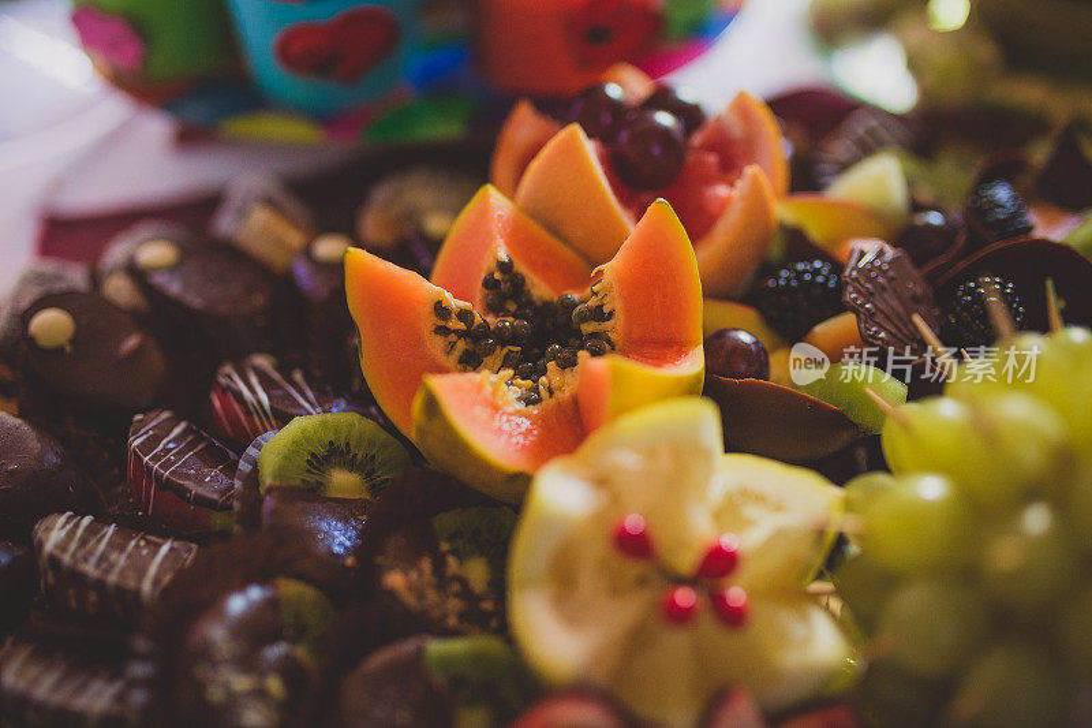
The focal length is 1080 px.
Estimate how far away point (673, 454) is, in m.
0.256
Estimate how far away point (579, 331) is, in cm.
31.6
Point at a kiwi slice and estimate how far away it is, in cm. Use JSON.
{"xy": [332, 456], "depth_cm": 31.2}
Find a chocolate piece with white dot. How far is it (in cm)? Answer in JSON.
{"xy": [92, 354], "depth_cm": 33.5}
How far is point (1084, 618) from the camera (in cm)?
23.4
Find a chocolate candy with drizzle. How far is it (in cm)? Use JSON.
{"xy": [104, 566], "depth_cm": 28.4}
